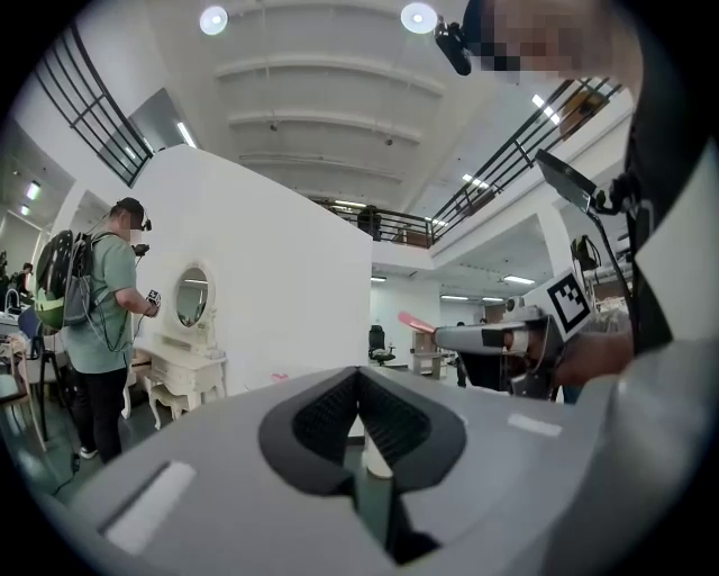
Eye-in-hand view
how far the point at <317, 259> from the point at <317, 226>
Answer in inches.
Estimated: 13.8 inches.
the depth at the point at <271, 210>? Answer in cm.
It's 153.9 centimeters away.
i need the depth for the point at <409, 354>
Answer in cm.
439.7 centimeters from the camera.
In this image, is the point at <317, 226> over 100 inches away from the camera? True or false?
false
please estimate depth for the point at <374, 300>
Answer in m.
I'd say 4.524 meters.
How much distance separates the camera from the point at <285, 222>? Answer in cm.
Close to 154.7 centimeters.
